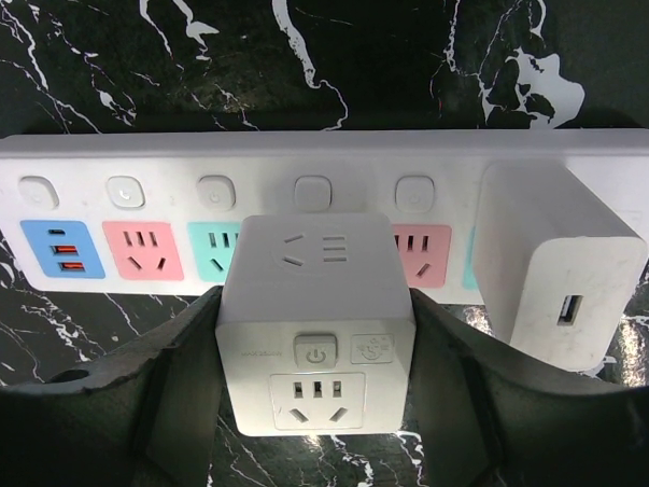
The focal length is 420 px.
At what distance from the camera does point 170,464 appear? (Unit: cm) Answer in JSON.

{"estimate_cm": 9}

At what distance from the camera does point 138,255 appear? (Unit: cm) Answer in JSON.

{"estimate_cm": 20}

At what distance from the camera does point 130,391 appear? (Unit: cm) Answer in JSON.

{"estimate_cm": 7}

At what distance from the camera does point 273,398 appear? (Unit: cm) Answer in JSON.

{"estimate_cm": 14}

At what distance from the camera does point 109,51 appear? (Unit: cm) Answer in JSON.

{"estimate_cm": 18}

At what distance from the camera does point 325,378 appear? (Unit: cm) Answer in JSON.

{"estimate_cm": 13}

